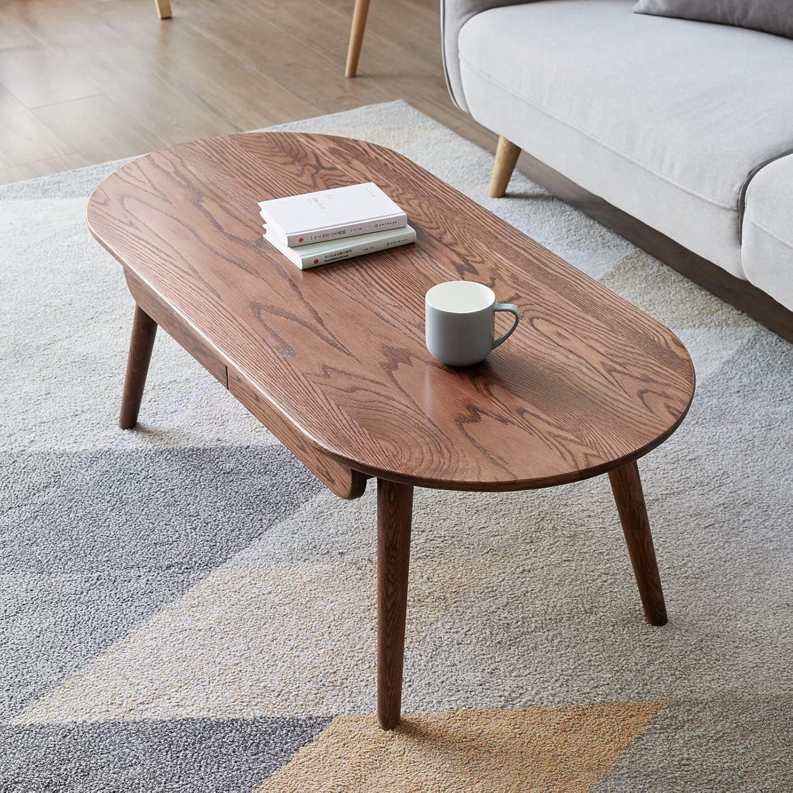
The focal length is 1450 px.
(1) Measure the width of the book spine near (x=355, y=250) from the image. Give it in cm. Don't use digits.
Solution: Two centimetres.
(2) How long is the white book near (x=342, y=247) please? Give it in cm. Don't use digits.
Solution: Nineteen centimetres.
(3) Is the width of the tapered wooden table leg near (x=392, y=596) above 7 centimetres?
Solution: Nope.
(4) Please tell me how long the stack of book near (x=334, y=224) is. Give it in cm. Don't use digits.
Solution: Twenty centimetres.
(5) How far does the white book near (x=342, y=247) sit from the stack of book near (x=334, y=224)? Give it in cm. Don't use digits.
Solution: Four centimetres.
